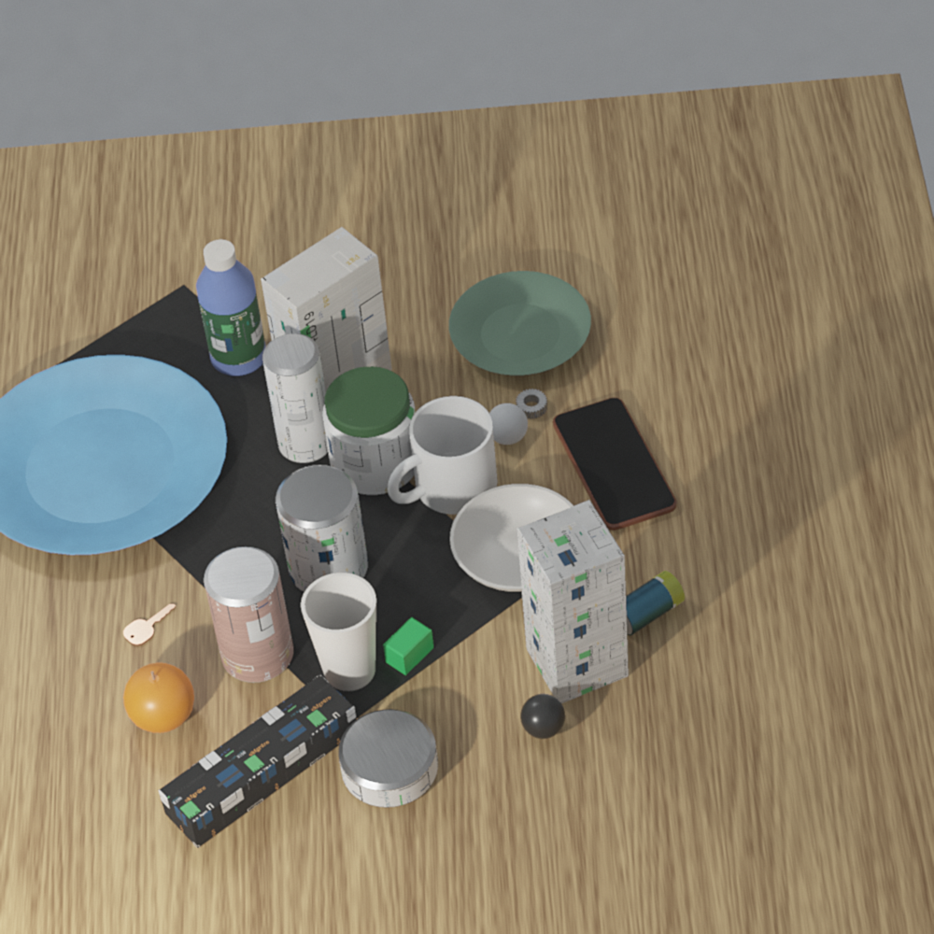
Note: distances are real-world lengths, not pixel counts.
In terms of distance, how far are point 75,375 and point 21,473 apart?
12.3 cm

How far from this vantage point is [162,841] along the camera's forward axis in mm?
2354

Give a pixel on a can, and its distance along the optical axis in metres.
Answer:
[320,525], 2.430 metres

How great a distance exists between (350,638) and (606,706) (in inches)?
9.40

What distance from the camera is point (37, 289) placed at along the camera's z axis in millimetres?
2795

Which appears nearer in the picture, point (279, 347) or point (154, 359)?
point (279, 347)

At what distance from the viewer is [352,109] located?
13.545 ft

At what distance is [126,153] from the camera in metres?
2.918

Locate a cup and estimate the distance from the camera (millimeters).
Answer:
(343,628), 2447 millimeters

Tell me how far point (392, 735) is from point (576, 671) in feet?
0.566

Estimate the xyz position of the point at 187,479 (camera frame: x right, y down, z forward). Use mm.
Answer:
(-268, 12, 2602)

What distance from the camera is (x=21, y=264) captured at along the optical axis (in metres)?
2.819

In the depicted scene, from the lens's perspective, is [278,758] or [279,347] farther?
[279,347]

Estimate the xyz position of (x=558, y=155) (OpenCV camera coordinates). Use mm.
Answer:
(97, -330, 2873)

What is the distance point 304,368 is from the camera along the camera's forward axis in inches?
99.21

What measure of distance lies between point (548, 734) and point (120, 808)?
0.381 meters

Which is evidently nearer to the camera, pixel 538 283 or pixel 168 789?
pixel 168 789

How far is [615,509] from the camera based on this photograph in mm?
2548

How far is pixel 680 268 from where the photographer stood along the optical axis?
9.039ft
